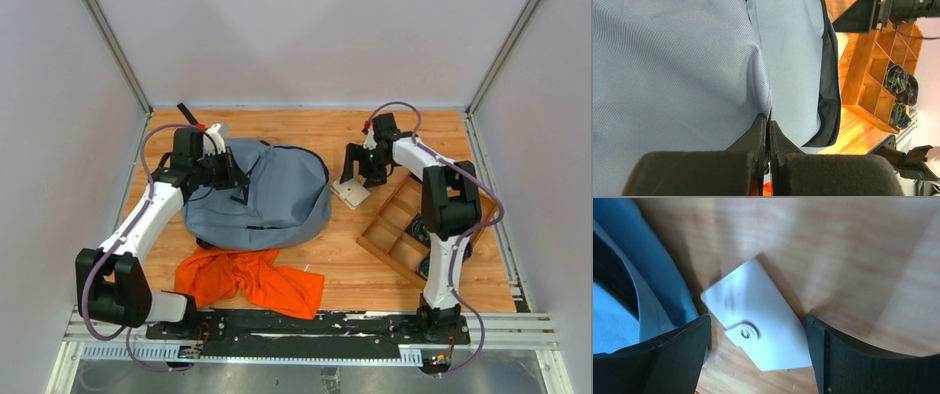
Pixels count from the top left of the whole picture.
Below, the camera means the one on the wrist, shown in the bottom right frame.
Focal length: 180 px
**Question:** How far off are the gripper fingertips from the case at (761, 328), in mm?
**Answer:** 15 mm

